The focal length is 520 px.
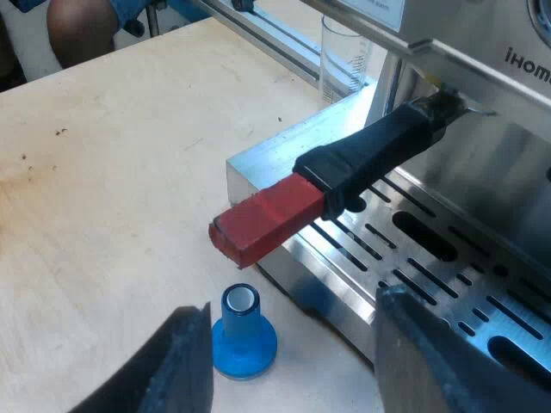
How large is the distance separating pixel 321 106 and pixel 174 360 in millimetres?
480

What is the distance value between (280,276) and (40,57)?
34.46 inches

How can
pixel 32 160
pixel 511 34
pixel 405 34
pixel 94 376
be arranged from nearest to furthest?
1. pixel 511 34
2. pixel 405 34
3. pixel 94 376
4. pixel 32 160

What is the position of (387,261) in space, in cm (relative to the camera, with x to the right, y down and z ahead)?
(7.5, 3.2, 37.6)

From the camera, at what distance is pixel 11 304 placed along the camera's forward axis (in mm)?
407

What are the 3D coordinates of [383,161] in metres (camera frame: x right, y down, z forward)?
(0.047, -0.026, 0.246)

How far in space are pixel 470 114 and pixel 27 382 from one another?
0.356 meters

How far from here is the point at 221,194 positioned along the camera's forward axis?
0.491m

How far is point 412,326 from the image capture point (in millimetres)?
101

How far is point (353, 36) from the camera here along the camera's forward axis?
1.528 ft

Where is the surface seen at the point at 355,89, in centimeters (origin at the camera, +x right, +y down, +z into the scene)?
(7.0, -12.4, 51.3)

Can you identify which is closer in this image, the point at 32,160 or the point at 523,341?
the point at 523,341

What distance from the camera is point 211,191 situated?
1.613 feet

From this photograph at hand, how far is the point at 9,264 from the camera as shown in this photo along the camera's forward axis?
43.1 centimetres

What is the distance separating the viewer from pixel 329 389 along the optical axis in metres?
0.371

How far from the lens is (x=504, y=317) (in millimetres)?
349

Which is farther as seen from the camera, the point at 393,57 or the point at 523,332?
the point at 393,57

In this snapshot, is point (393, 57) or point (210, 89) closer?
point (393, 57)

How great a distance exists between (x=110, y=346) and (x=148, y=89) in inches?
12.41

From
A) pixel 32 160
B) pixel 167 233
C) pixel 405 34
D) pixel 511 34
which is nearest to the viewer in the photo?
pixel 511 34

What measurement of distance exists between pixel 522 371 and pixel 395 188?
0.161m

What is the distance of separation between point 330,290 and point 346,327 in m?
0.029

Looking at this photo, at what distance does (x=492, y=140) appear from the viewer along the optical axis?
35.7cm
